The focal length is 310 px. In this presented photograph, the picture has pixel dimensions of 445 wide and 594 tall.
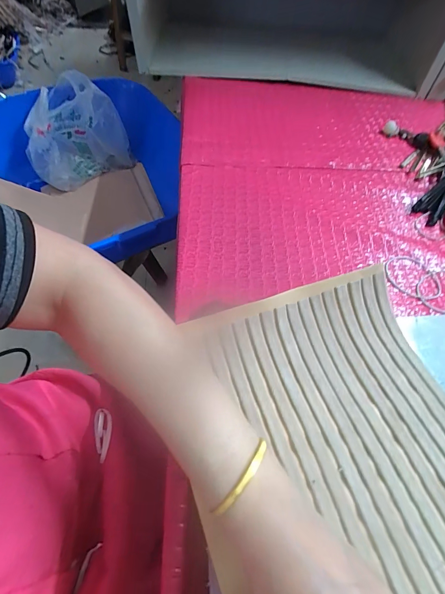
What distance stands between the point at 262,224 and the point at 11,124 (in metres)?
0.88

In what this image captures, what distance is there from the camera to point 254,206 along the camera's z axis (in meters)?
0.44

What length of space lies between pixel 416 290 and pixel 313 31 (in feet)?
1.88

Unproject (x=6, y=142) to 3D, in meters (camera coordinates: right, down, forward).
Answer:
(-0.629, -0.447, 0.900)

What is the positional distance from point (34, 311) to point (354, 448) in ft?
0.83

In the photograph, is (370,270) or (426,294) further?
(426,294)

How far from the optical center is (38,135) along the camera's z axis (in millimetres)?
787

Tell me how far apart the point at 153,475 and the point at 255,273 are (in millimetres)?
270

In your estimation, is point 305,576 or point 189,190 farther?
point 189,190

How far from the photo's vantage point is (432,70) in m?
0.59

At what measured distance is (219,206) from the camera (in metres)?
0.44

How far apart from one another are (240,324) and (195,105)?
2.044 feet

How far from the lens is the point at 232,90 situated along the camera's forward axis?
0.66 metres

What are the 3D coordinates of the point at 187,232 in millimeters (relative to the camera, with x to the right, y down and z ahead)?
(-46, -86, 411)

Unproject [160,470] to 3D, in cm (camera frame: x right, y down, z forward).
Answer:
(-7.4, 20.7, 37.0)

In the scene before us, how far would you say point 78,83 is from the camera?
2.762 ft

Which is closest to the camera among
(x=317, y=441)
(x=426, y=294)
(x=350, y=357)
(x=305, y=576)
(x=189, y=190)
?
(x=305, y=576)

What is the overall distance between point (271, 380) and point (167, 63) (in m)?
0.69

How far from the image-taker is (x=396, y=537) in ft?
0.69

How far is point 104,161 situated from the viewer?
92.8cm

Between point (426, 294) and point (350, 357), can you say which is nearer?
point (350, 357)

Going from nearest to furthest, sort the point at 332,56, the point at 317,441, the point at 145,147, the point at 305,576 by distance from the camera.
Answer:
the point at 305,576 < the point at 317,441 < the point at 332,56 < the point at 145,147

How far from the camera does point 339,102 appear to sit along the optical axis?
1.884ft
